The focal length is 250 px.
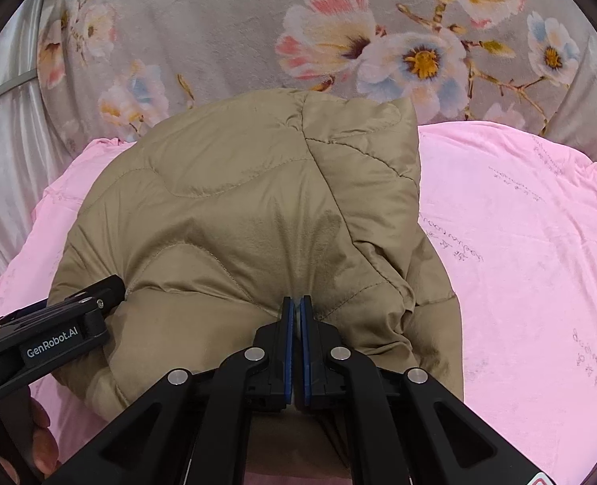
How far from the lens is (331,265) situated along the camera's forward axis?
10.9 centimetres

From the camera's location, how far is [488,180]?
0.263 meters

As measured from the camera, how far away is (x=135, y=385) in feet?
0.248

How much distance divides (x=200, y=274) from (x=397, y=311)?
9.0 centimetres

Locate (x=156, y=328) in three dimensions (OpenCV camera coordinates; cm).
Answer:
(-6.4, 3.9, 9.3)

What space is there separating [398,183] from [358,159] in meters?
0.025

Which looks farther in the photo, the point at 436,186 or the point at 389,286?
the point at 436,186

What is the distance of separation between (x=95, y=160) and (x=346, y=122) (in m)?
0.636

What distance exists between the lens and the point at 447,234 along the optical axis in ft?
0.675

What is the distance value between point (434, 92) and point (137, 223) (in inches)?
19.19

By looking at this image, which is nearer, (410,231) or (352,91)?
(410,231)

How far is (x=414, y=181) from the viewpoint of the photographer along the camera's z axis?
0.122 meters

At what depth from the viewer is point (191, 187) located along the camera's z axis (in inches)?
4.98

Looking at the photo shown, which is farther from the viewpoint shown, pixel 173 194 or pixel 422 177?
pixel 422 177

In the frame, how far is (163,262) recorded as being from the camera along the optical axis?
113 mm

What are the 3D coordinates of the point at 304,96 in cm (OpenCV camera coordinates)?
(0.5, -12.5, 18.4)

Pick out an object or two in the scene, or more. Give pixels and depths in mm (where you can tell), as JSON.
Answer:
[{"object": "floral blanket", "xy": [225, 37]}, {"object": "bed sheet", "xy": [515, 237]}, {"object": "folded quilted jacket", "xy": [249, 216], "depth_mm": 115}]

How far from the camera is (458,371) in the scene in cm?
8.7
